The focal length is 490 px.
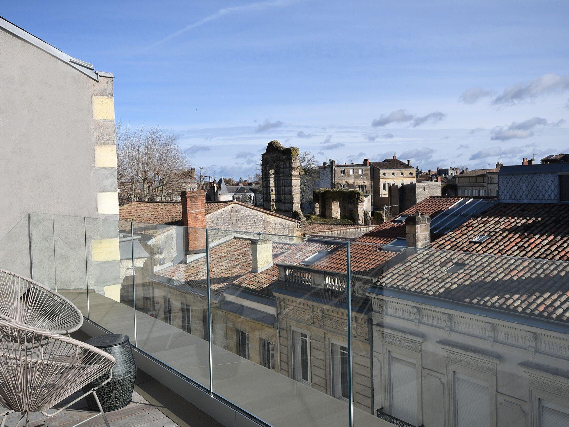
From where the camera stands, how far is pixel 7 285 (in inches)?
159

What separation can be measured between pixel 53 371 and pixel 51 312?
5.65 ft

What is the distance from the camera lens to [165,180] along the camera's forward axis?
29559 mm

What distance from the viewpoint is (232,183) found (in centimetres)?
7056

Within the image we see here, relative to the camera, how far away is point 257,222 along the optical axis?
17.5 m

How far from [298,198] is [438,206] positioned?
23.7ft

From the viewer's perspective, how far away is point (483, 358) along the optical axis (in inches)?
63.8

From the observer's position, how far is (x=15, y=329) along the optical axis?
2369mm

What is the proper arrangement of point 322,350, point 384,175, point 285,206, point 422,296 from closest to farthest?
point 422,296 < point 322,350 < point 285,206 < point 384,175

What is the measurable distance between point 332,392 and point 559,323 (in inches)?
42.7

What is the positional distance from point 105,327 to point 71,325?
0.73m

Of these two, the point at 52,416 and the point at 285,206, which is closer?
the point at 52,416

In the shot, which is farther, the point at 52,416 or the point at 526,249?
the point at 526,249

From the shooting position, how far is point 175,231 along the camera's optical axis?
133 inches

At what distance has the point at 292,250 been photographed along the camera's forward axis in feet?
8.14

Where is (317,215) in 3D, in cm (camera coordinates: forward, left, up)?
(2948, -200, -11)

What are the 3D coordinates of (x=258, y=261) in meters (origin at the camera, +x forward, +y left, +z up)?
(2.66, 0.14, -0.26)

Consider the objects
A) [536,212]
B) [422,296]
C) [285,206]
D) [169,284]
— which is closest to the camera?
[422,296]

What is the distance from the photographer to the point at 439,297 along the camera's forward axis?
5.71ft

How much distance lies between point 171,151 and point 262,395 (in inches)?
1110

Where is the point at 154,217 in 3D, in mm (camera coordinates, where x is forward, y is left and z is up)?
(17059, 4455, -131)

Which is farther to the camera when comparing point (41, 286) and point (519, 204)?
point (519, 204)

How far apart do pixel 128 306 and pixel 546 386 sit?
3.32m
